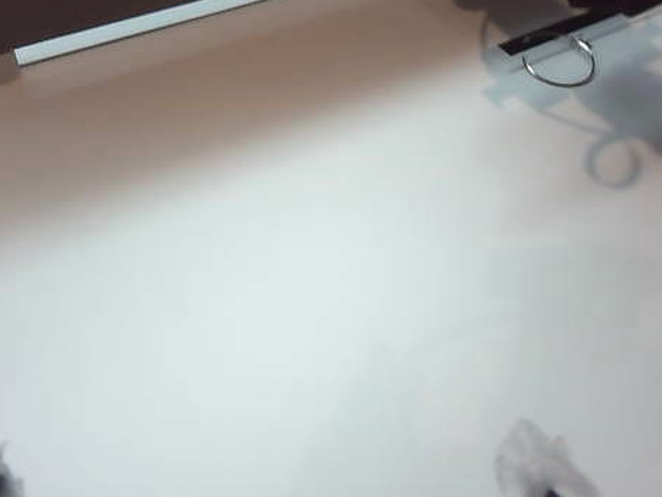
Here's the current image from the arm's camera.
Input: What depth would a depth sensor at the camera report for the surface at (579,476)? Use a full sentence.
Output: From the viewpoint of this photo, the surface at (579,476) is 11.5 inches away.
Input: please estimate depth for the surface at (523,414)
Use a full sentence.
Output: Relative to the camera, the surface at (523,414) sits at a depth of 12.1 inches.
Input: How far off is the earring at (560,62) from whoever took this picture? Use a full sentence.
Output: The distance from the camera to the earring at (560,62) is 18.8 inches.
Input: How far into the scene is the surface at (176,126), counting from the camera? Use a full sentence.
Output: Along the camera's viewing axis, the surface at (176,126) is 15.8 inches out.
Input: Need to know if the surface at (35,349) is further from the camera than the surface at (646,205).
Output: no
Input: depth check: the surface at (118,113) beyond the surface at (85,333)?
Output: yes
